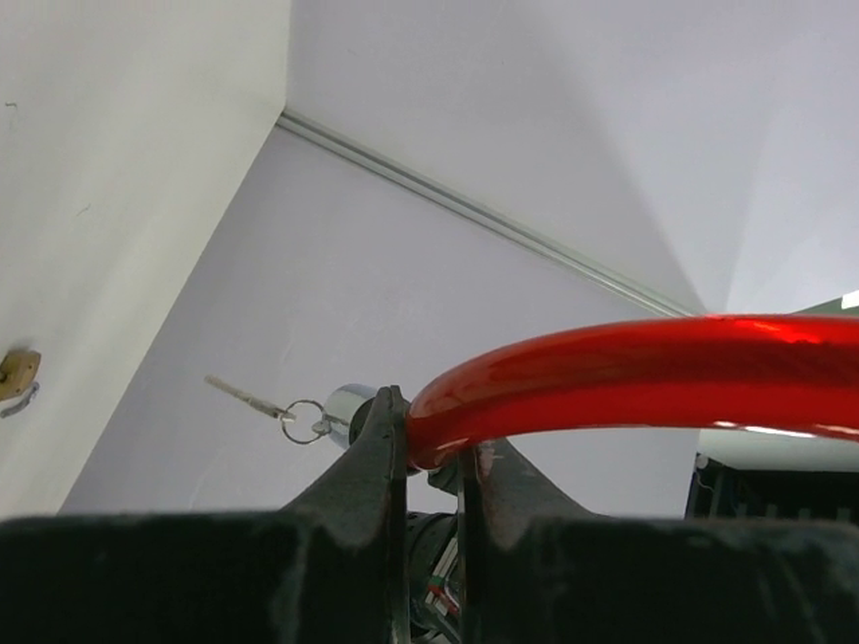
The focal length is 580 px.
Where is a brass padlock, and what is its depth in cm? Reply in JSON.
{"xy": [19, 368], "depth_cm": 43.0}
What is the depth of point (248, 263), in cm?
91.9
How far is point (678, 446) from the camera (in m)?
1.063
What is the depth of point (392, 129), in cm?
92.9
